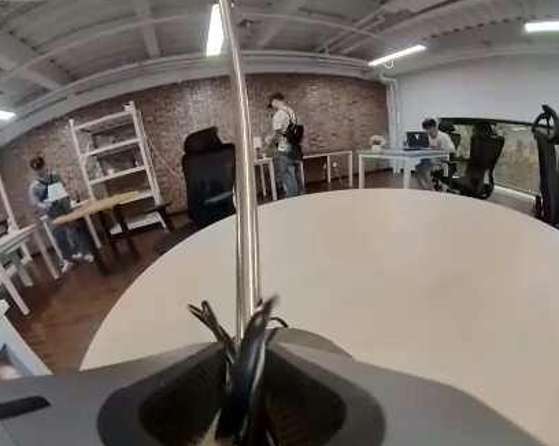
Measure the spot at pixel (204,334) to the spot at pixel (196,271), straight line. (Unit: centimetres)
15.1 centimetres
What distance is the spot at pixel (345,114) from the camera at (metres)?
4.457 metres
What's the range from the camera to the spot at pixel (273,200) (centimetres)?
371.1 centimetres
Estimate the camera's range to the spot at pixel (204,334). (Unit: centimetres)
21.8 centimetres
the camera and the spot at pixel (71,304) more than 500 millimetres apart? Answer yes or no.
yes
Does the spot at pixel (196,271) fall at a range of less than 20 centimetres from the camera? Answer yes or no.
no
